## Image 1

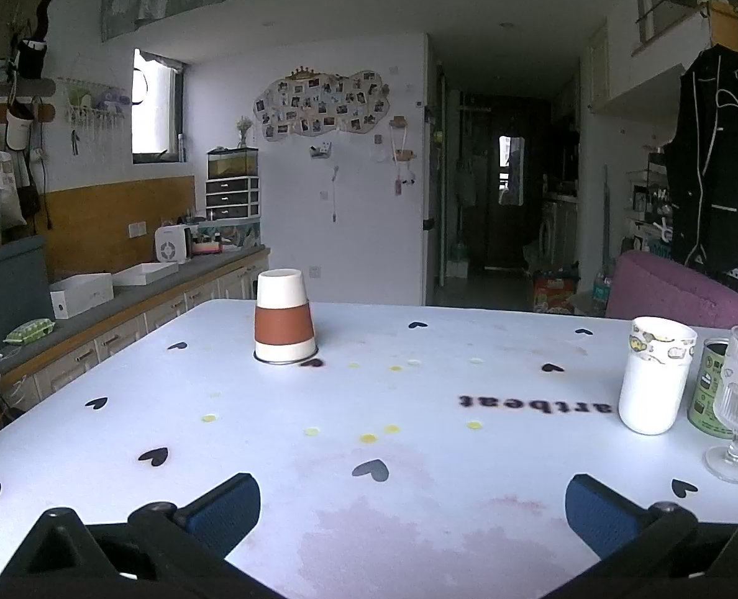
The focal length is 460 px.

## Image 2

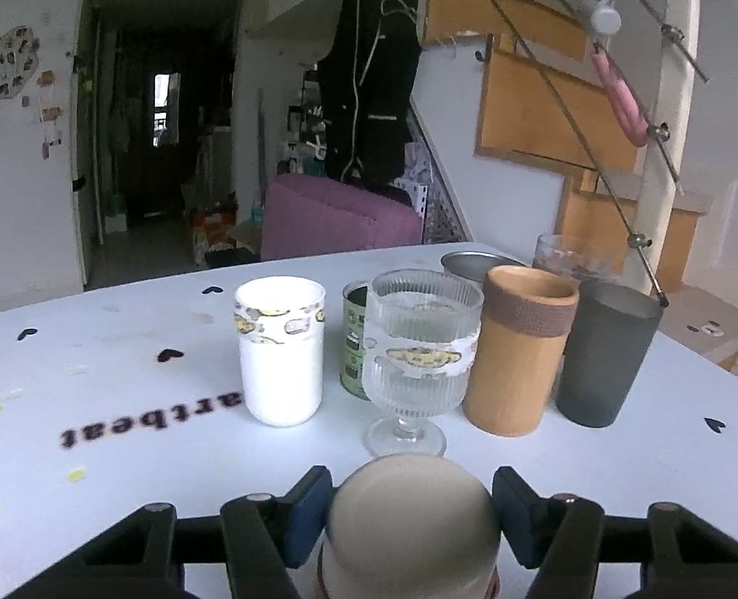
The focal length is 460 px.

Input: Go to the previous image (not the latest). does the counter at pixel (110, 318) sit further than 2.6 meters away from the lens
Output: no
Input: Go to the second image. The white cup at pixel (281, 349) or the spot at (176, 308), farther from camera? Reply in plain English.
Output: Of the white cup at pixel (281, 349) and the spot at (176, 308), the more remote from the camera is the spot at (176, 308).
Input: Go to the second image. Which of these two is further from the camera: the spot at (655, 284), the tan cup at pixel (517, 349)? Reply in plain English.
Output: Depth comparison of the spot at (655, 284) and the tan cup at pixel (517, 349): the farther is the spot at (655, 284).
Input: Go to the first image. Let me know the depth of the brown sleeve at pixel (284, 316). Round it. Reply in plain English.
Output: Judging by eye, the brown sleeve at pixel (284, 316) is 0.5 meters from the camera.
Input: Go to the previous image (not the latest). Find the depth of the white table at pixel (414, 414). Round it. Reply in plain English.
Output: Judging by eye, the white table at pixel (414, 414) is 0.4 meters from the camera.
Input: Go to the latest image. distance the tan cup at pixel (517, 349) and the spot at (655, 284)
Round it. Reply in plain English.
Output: A straight line from the tan cup at pixel (517, 349) to the spot at (655, 284) would be 0.4 meters long.
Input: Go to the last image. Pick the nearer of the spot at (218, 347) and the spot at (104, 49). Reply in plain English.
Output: Of the spot at (218, 347) and the spot at (104, 49), the shallower in depth is the spot at (218, 347).
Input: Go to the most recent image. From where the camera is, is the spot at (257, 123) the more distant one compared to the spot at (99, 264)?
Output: no
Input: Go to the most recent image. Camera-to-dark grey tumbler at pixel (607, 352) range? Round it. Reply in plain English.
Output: The dark grey tumbler at pixel (607, 352) is at a depth of 0.3 meters.
